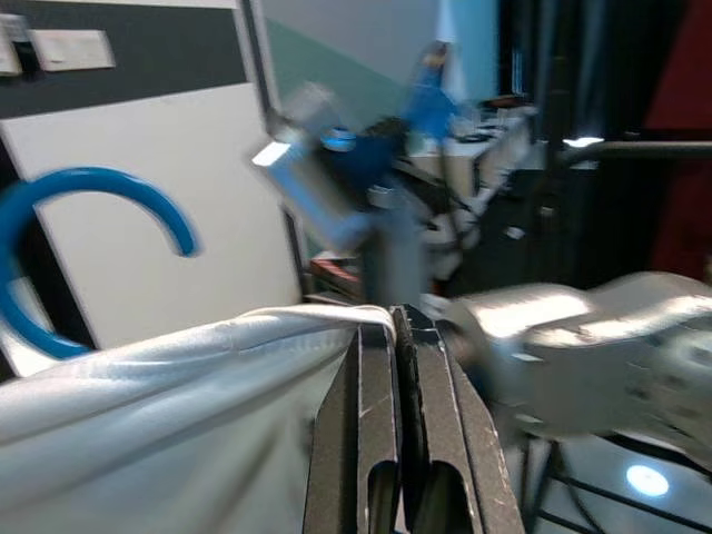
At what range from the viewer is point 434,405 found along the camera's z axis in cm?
7.2

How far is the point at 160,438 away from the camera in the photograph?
0.09 meters

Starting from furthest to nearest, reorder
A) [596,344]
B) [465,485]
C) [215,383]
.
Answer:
[596,344]
[215,383]
[465,485]

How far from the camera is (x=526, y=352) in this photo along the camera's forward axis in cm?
17.4

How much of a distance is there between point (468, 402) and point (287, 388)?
4.5 centimetres

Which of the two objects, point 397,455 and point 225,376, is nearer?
point 397,455

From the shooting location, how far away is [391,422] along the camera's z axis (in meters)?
0.07

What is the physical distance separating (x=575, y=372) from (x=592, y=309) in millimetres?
32

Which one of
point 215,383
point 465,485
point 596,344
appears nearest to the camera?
point 465,485

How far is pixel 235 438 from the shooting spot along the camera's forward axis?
0.319ft

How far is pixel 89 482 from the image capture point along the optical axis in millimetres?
86

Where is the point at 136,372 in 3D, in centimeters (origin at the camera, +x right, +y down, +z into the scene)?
(-4.5, 2.1, 9.0)

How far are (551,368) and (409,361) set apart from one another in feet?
0.39

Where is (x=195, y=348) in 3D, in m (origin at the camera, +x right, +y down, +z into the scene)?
(-0.035, 0.018, 0.096)

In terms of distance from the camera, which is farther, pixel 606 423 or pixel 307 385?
pixel 606 423

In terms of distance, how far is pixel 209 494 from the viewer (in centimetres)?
9.6

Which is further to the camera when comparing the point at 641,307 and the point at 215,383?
the point at 641,307

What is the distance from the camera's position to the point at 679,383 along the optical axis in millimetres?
180

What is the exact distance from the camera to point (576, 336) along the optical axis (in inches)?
7.22

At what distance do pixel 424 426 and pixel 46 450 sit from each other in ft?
0.22

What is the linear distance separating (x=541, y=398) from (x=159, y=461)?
0.14 m

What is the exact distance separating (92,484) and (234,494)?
2.9 centimetres

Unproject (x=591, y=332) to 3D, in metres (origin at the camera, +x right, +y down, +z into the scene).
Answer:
(0.095, 0.028, 0.185)
